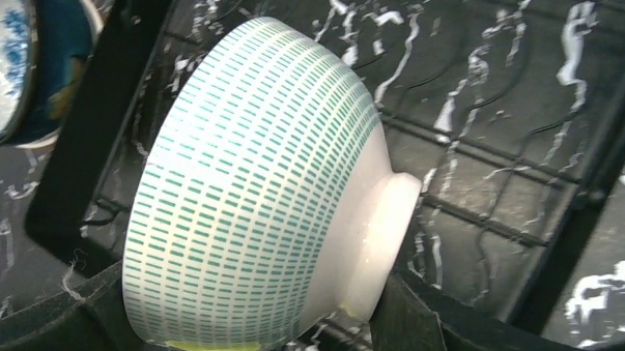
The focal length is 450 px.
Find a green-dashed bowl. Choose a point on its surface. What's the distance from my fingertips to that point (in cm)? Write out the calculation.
Where the fingertips would meet: at (259, 260), depth ≈ 14.9 cm
Green-dashed bowl: at (258, 183), depth ≈ 10.1 cm
Forward = object depth − fingertip depth = 10.1 − 14.9 = -4.8 cm
Right of the fingertips ≈ 0.2 cm
Down from the fingertips ≈ -2.3 cm
Distance = √(forward² + right² + down²) = √((-4.8)² + 0.2² + (-2.3)²) = 5.3 cm
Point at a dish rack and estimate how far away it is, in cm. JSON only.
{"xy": [569, 162], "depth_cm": 25.0}
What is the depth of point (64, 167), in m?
0.292
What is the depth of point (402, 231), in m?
0.119
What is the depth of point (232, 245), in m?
0.102
